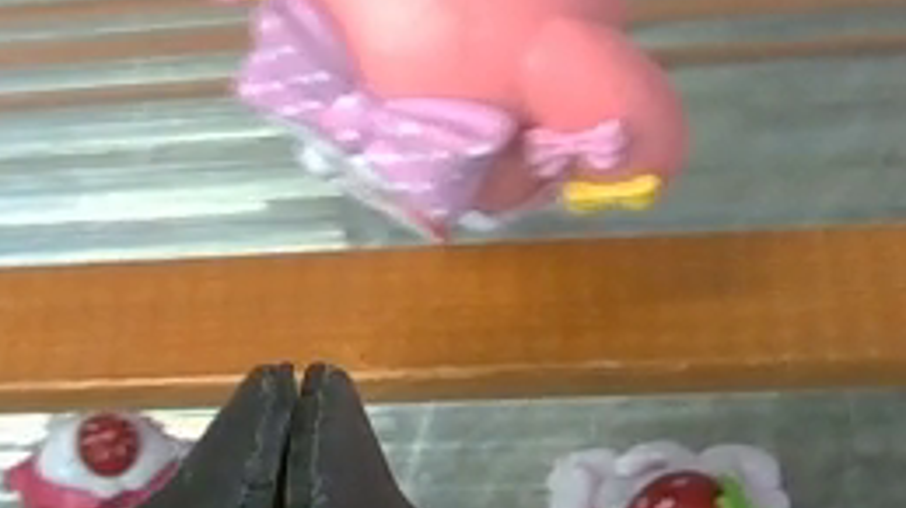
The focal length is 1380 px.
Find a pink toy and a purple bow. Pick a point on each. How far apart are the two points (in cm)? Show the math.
Pink toy: at (453, 71), depth ≈ 14.0 cm
Purple bow: at (425, 148), depth ≈ 14.0 cm
Offset across the image ≈ 0.8 cm
Depth offset = 14.0 - 14.0 = 0.0 cm
Total distance = √(offset across the image² + depth offset²) = √(0.8² + 0.0²) = 0.8 cm
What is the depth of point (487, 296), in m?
0.182
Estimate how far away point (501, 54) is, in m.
0.141
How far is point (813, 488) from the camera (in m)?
0.318
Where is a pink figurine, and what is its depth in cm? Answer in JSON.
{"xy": [96, 464], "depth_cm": 28.0}
